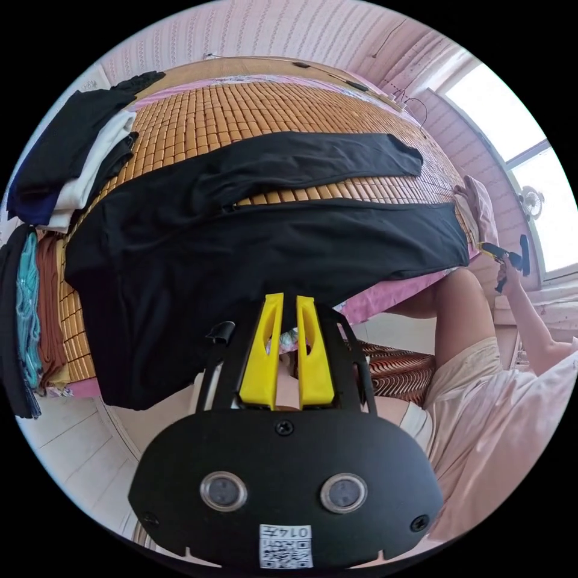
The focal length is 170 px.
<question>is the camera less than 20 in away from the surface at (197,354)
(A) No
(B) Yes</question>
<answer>(B)</answer>
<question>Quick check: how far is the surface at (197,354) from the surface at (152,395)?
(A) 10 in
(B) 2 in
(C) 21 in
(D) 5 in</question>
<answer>(D)</answer>
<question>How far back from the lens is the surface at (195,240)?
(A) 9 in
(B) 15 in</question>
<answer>(A)</answer>
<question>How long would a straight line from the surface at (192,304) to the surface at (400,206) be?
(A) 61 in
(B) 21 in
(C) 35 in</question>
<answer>(B)</answer>
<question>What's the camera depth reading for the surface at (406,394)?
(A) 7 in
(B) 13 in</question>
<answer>(B)</answer>
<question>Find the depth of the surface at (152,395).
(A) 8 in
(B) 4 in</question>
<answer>(A)</answer>
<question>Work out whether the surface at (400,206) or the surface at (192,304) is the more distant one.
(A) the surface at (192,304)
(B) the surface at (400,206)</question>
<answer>(B)</answer>
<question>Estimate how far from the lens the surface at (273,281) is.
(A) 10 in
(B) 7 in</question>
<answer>(A)</answer>
